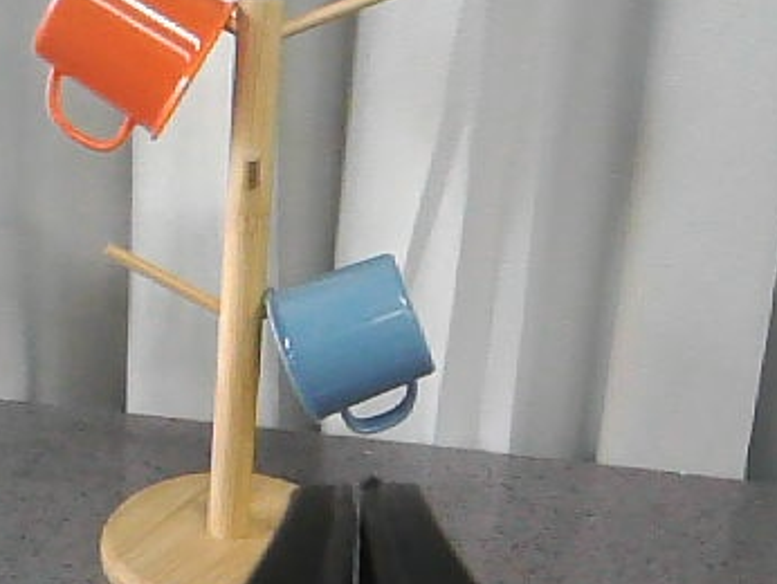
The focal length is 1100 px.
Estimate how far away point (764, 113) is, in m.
0.632
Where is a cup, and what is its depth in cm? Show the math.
Pixel: (346, 329)
Opposite edges: (288, 373), (420, 329)
Size in the image = √((420 − 288)² + (373 − 329)²) = 139 px
Physical size ≈ 6.7 cm
Distance = focal length × physical size / size in the image = 1100 × 6.7 / 139 = 53.0 cm
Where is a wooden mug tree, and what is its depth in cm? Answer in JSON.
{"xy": [187, 537], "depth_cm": 58.5}
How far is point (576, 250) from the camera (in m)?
0.702
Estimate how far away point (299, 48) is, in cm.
67.0
